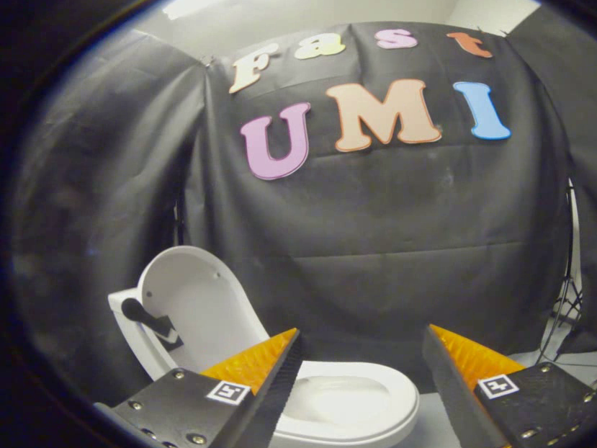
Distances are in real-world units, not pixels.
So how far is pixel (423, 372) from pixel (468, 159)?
84.1 centimeters.

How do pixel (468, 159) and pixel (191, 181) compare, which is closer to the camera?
Pixel (468, 159).

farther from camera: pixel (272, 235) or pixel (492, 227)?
Pixel (272, 235).

